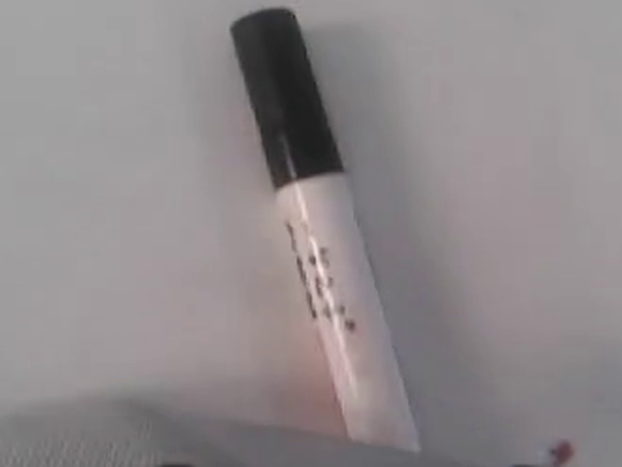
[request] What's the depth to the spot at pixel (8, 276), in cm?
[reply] 16.4 centimeters or so.
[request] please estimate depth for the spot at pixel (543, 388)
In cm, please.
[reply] About 19.0 centimeters from the camera.
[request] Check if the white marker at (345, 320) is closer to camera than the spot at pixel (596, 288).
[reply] Yes
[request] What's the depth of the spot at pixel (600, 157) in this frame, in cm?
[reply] I'd estimate 20.5 centimeters.
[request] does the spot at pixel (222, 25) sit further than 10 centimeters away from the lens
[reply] Yes
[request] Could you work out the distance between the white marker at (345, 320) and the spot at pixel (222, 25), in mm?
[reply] Around 64 millimeters.
